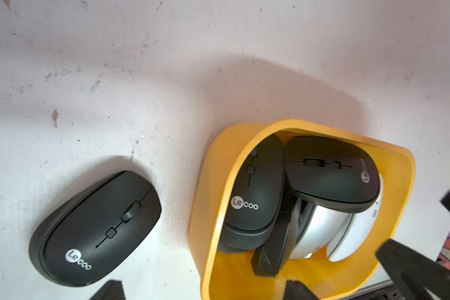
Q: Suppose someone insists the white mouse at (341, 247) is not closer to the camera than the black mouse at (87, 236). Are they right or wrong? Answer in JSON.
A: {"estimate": "right"}
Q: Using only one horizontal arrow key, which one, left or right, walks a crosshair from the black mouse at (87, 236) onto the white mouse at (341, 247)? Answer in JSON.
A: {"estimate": "right"}
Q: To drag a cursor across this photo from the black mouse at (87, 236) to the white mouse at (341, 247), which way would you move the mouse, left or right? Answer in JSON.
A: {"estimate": "right"}
